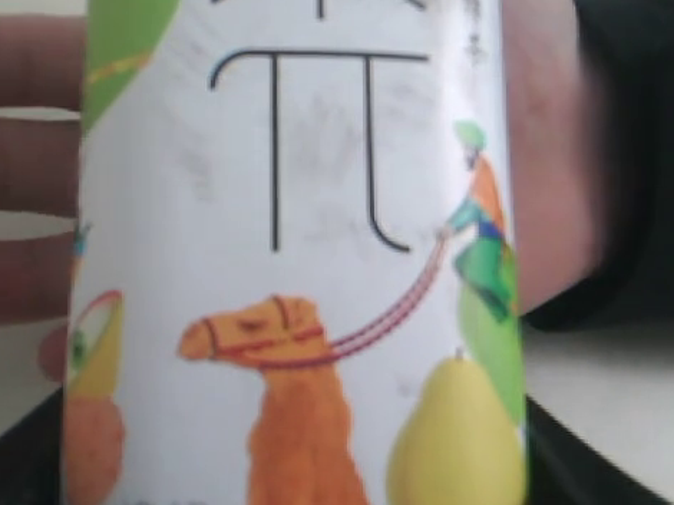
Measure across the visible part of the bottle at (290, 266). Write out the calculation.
Actual size ≈ 5.5 cm
Edge pixels: (75, 266), (514, 266)
Apparent size = 514 − 75 = 439 px
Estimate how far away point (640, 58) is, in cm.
15.9
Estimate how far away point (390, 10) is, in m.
0.087
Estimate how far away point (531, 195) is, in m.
0.157
